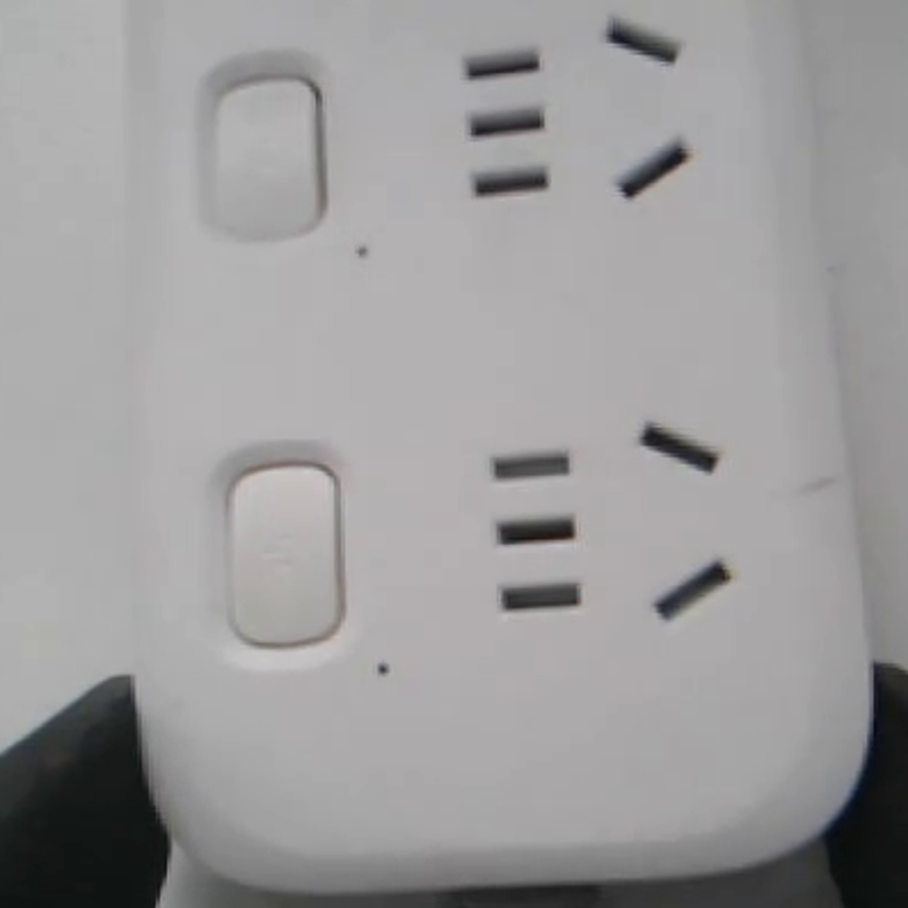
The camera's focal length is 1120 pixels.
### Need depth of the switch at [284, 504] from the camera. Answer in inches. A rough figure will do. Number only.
4

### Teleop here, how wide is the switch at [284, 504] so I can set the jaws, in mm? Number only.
10

